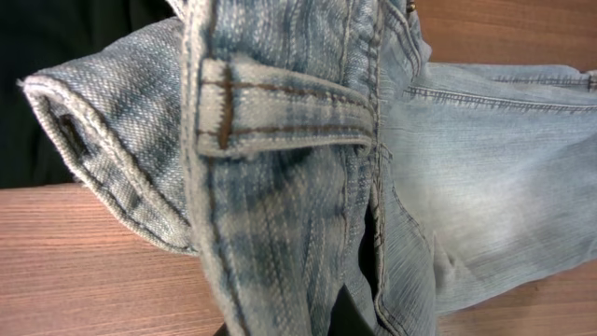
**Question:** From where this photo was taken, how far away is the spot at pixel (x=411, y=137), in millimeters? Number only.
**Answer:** 246

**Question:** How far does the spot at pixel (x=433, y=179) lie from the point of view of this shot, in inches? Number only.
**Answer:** 10

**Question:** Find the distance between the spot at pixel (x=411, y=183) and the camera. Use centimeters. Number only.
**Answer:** 25

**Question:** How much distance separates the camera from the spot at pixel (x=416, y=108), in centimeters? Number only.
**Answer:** 24

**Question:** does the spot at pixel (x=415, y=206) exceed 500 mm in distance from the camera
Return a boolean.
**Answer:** false

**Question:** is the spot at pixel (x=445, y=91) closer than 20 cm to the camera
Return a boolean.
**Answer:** false

